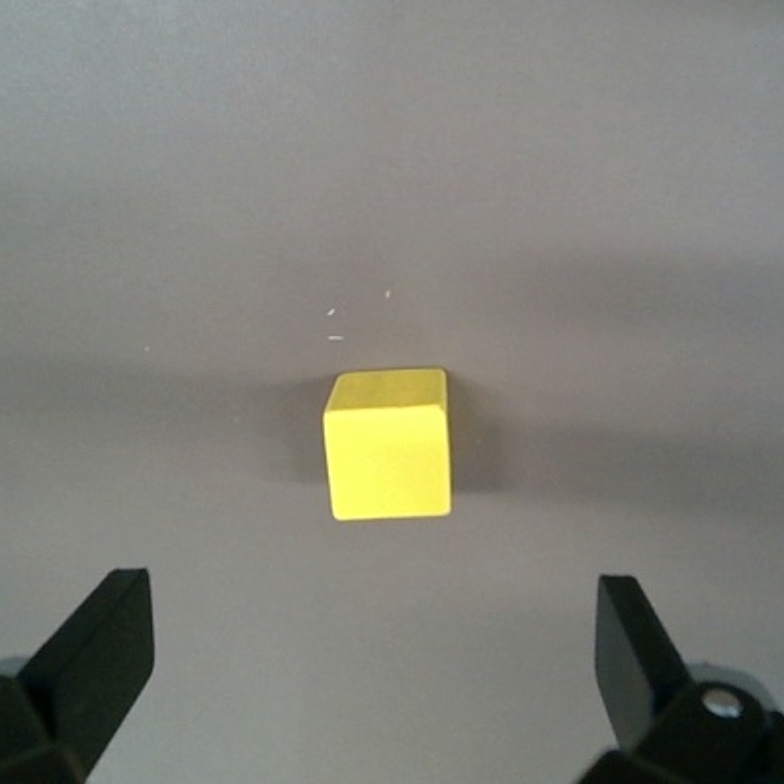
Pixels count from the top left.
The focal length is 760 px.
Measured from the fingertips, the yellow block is 14.2 cm away.
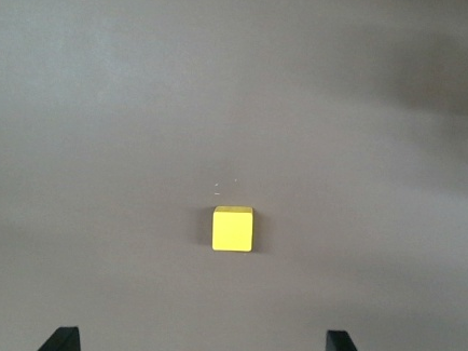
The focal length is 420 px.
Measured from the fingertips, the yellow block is 36.2 cm away.
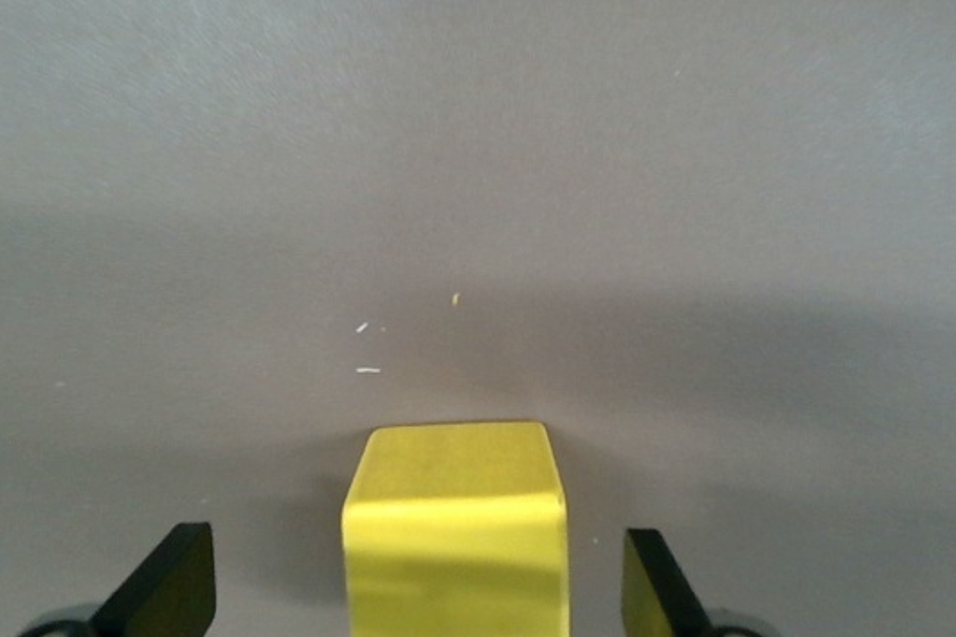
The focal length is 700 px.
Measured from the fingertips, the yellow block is 1.8 cm away.
